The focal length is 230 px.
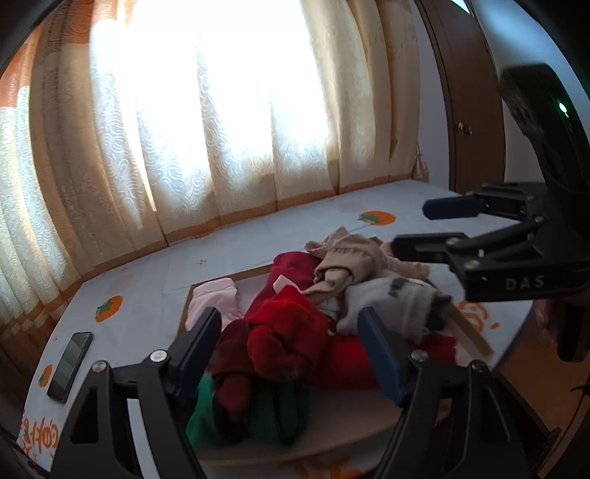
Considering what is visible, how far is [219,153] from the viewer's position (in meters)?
0.461

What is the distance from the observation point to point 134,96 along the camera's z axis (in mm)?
318

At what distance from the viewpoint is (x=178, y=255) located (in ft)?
1.561

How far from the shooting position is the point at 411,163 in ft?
2.144

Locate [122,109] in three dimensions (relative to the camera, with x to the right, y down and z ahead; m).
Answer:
(-0.368, -0.317, 0.321)

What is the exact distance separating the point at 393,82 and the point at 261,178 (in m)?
0.506

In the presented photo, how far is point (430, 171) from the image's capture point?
730 mm

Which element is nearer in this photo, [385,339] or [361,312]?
[385,339]

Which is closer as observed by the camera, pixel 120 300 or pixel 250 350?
pixel 250 350

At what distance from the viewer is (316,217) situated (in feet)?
1.676

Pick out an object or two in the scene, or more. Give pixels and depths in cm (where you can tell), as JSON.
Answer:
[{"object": "red fuzzy garment", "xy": [286, 332], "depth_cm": 14.5}, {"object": "brown wooden door", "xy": [465, 110]}, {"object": "beige garment", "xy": [347, 257], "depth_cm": 19.9}, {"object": "shallow wooden drawer", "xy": [474, 334], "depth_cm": 15.3}, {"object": "black phone", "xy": [70, 365]}]

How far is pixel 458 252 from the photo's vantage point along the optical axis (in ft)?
0.302

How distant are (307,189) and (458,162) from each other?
80.7cm

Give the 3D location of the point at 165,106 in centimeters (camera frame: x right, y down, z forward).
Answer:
(-26.8, -31.8, 36.1)

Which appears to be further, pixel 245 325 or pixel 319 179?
pixel 319 179

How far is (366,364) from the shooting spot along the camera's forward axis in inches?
5.66

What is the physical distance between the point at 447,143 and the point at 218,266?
1.007 meters

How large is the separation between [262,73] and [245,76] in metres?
0.042
